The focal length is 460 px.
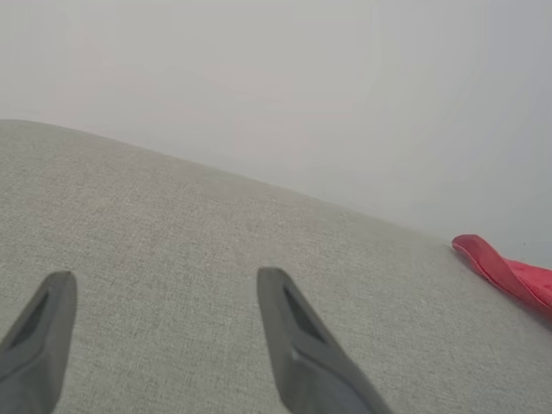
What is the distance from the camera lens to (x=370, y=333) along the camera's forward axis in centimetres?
30.2

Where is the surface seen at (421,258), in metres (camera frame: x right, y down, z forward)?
(0.119, 0.044, 0.420)

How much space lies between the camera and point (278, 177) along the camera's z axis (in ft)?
2.33

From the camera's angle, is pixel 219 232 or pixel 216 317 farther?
pixel 219 232

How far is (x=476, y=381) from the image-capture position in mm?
300

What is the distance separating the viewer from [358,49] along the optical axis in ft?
2.04

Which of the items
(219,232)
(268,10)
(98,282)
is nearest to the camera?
(98,282)

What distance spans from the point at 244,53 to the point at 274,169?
0.580 feet

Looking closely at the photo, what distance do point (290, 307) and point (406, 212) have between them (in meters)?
0.67

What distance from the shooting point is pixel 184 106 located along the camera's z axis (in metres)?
0.65

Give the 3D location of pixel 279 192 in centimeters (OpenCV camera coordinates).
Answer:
(0.1, -1.4, 45.7)

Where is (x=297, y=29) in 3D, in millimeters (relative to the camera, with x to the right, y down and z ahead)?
(26, -229, 606)

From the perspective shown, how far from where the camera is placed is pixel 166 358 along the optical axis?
0.768 ft

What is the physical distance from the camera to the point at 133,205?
0.35 metres

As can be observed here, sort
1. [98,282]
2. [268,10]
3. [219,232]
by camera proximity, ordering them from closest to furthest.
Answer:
[98,282], [219,232], [268,10]

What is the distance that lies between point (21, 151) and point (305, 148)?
1.344 feet

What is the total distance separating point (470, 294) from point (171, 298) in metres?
0.24

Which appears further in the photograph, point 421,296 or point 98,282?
point 421,296

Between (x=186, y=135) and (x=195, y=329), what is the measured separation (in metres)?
0.46

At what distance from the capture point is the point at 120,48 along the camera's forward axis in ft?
2.01

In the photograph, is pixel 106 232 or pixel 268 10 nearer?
pixel 106 232

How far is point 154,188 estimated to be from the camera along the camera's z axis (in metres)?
0.39

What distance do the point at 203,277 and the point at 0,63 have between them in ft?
1.82
